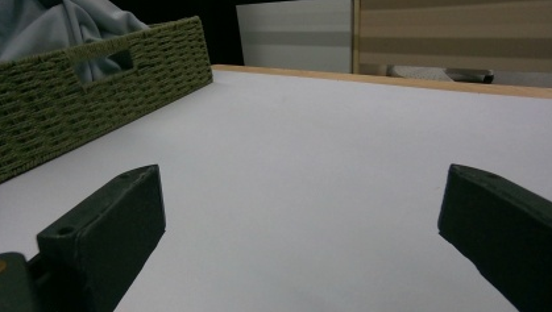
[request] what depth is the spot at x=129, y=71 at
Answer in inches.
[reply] About 16.7 inches.
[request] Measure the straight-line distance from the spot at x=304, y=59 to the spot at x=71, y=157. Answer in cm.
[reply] roughly 150.2 centimeters
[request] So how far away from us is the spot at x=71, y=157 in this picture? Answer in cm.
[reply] About 36.5 centimeters.
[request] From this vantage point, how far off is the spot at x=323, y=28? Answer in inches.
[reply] About 60.6 inches from the camera.
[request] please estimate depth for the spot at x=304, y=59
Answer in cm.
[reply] 168.6 centimeters from the camera.
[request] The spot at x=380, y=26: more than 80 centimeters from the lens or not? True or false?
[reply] True
